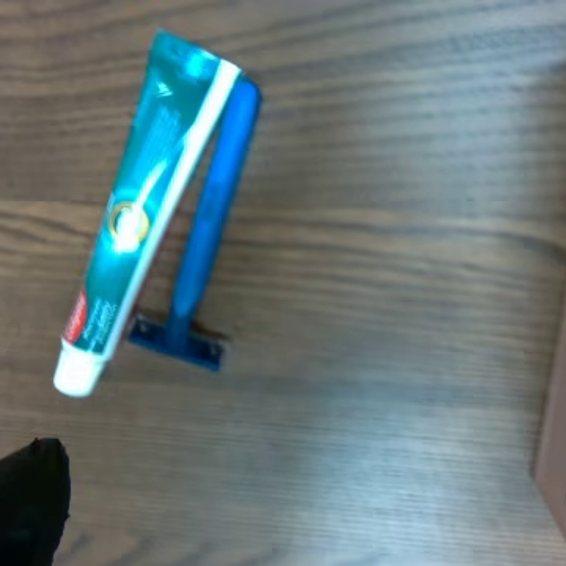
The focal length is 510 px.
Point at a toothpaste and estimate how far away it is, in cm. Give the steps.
Position in the image: (191, 77)
Endpoints: (53, 376), (200, 49)
Size in the image = sqrt((200 - 53)**2 + (376 - 49)**2) = 359 px
Physical size ~ 14.1 cm
Distance from the camera = focal length * physical size / size in the image = 510 * 14.1 / 359 = 20.0 cm
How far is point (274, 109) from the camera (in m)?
0.19
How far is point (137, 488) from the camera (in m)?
0.24
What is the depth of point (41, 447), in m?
0.09
